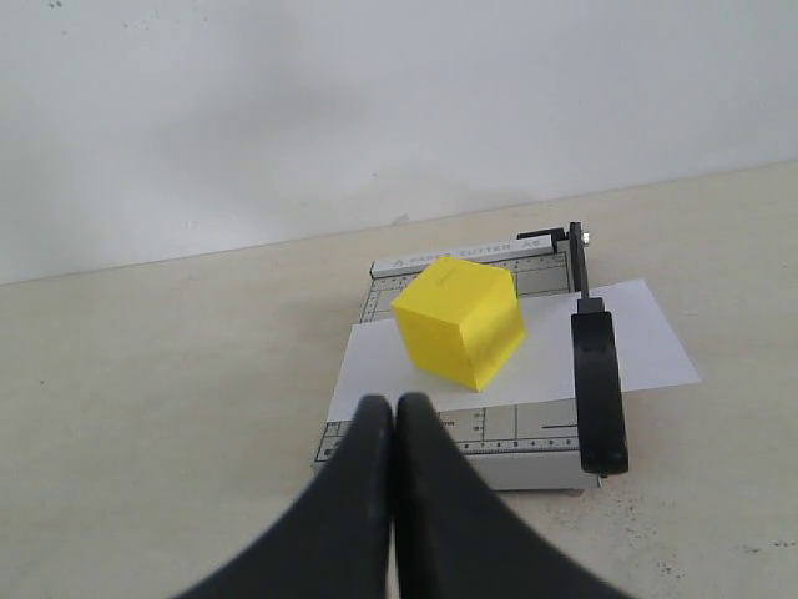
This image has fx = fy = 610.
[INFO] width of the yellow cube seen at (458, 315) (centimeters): 8.4
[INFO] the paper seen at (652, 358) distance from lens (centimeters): 43.4
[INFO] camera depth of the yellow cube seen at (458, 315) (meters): 0.385
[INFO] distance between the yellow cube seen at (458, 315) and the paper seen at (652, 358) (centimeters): 15.3
